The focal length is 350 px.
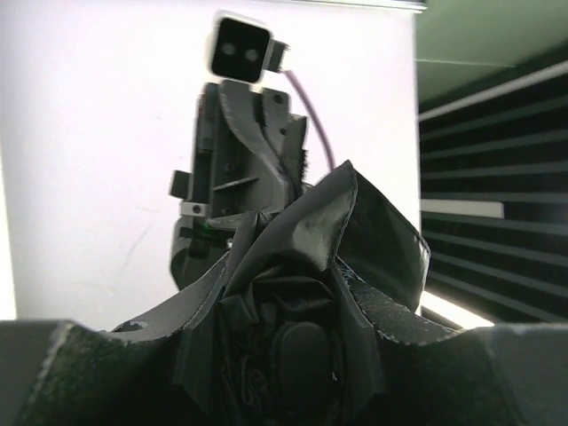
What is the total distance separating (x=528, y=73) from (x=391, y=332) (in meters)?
2.237

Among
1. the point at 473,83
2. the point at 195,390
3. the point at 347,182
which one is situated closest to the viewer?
the point at 195,390

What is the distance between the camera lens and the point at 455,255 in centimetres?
237.6

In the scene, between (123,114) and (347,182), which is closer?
(347,182)

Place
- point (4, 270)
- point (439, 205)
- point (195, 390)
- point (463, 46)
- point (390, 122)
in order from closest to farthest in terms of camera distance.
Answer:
1. point (195, 390)
2. point (4, 270)
3. point (390, 122)
4. point (463, 46)
5. point (439, 205)

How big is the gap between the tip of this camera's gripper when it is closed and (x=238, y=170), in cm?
9.7

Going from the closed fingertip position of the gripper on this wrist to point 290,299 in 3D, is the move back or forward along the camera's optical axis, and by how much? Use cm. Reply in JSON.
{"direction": "back", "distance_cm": 4.2}

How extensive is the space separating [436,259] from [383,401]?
9.122 ft

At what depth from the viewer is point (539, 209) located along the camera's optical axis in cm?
171.6

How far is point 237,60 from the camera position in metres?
0.252

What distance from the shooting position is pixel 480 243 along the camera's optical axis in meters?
2.132

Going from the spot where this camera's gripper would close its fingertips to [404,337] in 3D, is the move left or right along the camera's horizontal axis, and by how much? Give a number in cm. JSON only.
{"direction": "right", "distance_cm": 2.3}

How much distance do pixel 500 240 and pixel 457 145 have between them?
717mm

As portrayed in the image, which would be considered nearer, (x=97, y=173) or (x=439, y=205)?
(x=97, y=173)

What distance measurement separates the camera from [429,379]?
44 mm

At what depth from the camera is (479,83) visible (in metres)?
1.959

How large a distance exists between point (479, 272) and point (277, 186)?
2332 millimetres

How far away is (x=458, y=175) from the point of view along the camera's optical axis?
2.328m

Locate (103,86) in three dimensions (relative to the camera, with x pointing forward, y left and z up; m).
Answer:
(0.723, 0.384, 0.276)

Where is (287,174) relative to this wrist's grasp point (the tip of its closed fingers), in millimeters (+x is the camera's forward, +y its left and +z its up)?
(31, -2, 40)

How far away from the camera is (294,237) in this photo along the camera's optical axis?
0.366ft

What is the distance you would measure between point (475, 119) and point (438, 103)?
27.3 centimetres

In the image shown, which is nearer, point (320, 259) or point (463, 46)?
point (320, 259)

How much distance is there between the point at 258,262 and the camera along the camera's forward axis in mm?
109

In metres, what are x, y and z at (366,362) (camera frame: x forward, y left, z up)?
(0.064, -0.015, -0.027)

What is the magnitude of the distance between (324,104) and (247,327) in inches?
31.96

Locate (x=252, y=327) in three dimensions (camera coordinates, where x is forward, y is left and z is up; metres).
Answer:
(0.099, 0.010, -0.031)
